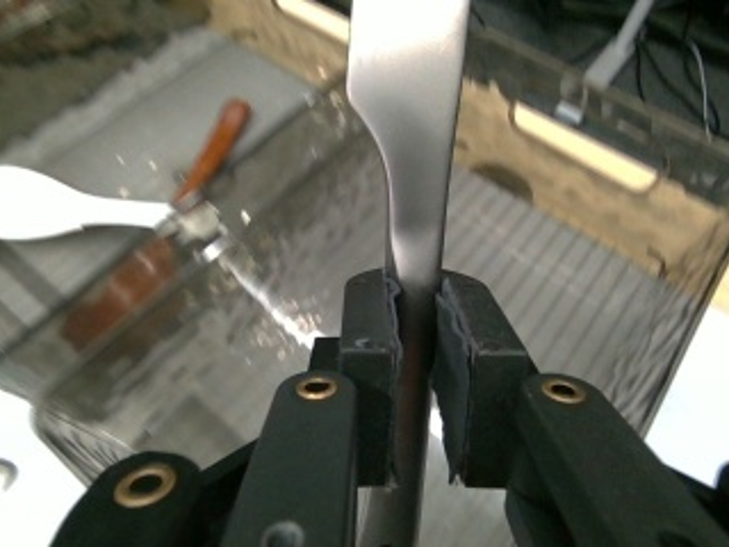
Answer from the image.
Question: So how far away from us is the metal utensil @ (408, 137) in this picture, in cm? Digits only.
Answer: 8.6

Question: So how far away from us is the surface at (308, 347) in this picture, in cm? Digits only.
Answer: 24.2

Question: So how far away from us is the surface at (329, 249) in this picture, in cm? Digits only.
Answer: 26.7

